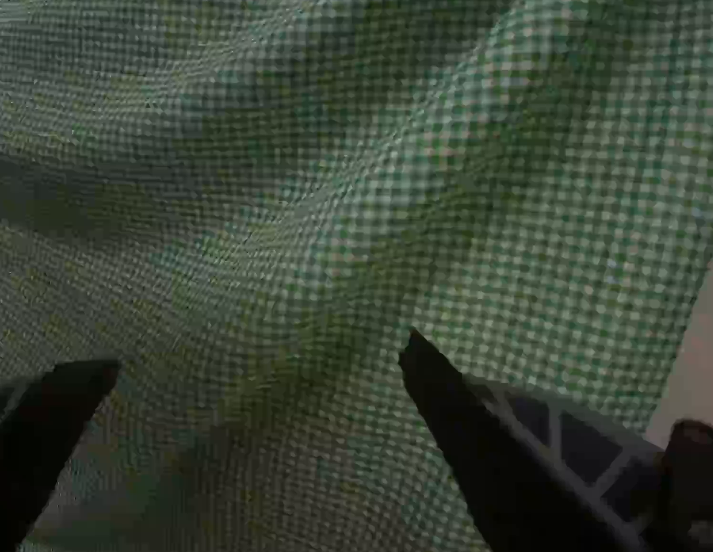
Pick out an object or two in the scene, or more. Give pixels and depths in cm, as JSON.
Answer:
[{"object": "cloth", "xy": [246, 111], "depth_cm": 23.4}]

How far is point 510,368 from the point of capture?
22.3 centimetres

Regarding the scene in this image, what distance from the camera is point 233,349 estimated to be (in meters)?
0.244

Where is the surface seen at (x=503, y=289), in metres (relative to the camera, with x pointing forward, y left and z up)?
(0.221, -0.067, -0.006)

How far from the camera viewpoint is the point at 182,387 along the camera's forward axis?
0.263 metres

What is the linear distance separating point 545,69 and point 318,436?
20.4cm

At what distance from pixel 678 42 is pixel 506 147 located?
0.086 m

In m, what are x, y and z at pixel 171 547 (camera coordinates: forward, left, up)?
(0.309, 0.126, -0.198)

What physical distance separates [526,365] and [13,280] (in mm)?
361

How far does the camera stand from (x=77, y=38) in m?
0.267

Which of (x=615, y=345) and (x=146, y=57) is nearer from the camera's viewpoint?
(x=615, y=345)

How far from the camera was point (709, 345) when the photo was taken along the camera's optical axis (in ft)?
0.680

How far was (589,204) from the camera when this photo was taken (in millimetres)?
207

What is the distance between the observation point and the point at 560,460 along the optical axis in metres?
0.076

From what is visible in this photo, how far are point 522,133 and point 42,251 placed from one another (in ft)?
1.062

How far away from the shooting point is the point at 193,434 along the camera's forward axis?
273mm

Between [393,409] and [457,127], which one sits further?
[393,409]
